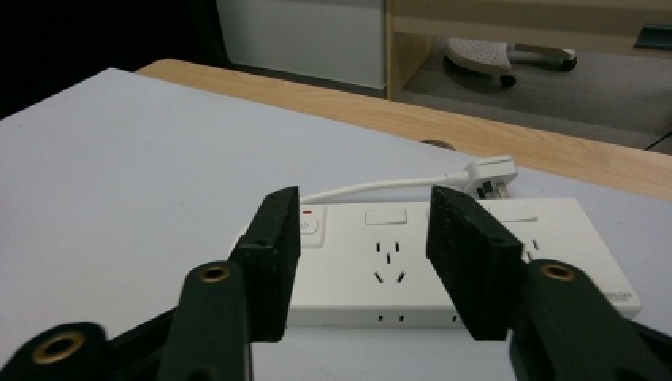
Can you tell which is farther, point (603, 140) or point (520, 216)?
point (603, 140)

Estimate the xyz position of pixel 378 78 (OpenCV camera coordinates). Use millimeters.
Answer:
(191, -499, 1541)

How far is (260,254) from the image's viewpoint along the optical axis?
0.072m

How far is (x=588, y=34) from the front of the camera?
1.108 m

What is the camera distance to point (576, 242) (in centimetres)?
21.9

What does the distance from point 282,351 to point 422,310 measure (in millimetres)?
88

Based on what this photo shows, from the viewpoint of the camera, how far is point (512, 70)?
173.8 centimetres

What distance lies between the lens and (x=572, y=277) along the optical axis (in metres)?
0.066

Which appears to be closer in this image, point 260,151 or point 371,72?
point 260,151

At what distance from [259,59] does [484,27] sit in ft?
3.489

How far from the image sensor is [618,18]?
104.8cm

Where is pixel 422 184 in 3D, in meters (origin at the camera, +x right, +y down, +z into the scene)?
(0.070, -0.004, 0.279)

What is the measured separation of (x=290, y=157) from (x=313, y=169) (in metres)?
0.031

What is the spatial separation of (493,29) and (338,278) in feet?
4.344

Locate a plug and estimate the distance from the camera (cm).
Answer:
[493,172], 26.3 cm

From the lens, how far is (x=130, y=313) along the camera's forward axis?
9.45 inches

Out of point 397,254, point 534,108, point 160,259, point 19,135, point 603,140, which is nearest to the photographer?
point 397,254

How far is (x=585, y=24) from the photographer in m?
1.096
